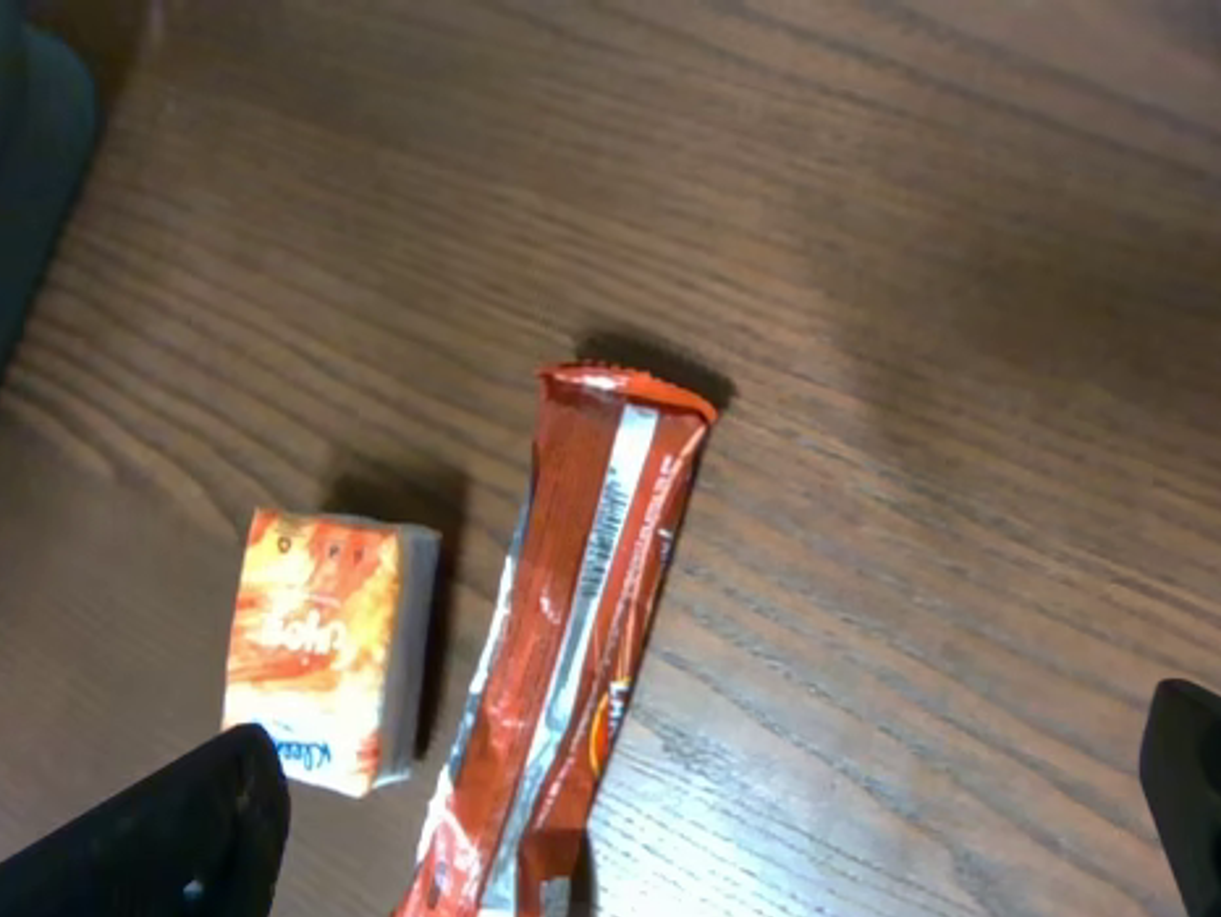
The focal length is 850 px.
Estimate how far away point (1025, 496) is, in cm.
21.8
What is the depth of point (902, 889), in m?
0.216
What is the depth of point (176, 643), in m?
0.285
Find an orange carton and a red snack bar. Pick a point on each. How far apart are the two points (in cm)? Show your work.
Orange carton: pixel (331, 651), depth ~ 23.1 cm
Red snack bar: pixel (559, 643), depth ~ 21.8 cm
Offset across the image ~ 6.4 cm
Depth offset = 23.1 - 21.8 = 1.3 cm
Total distance = sqrt(offset across the image**2 + depth offset**2) = sqrt(6.4**2 + 1.3**2) = 6.5 cm
